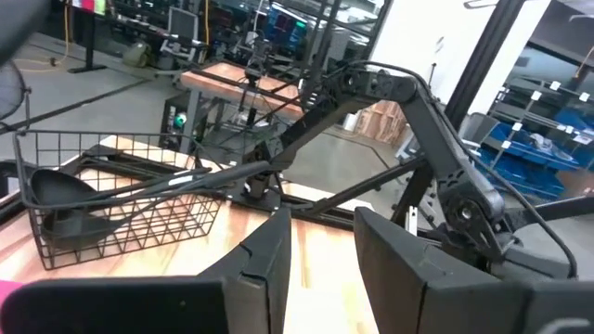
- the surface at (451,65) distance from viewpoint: 449.1 centimetres
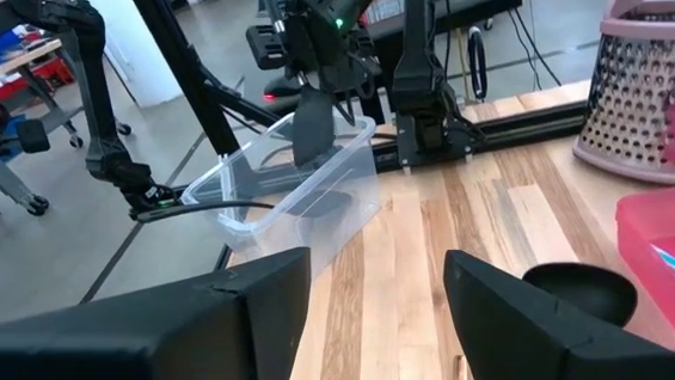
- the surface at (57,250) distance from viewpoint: 248.7 centimetres
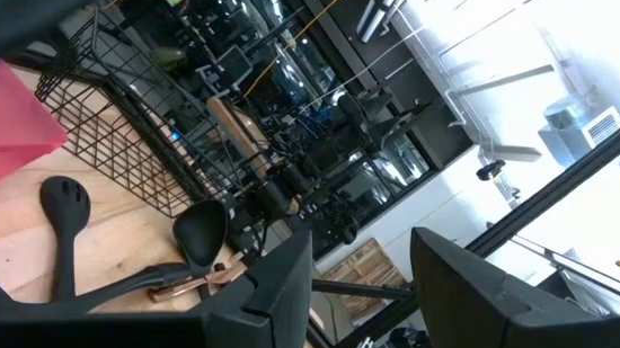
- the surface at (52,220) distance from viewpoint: 38.4 centimetres
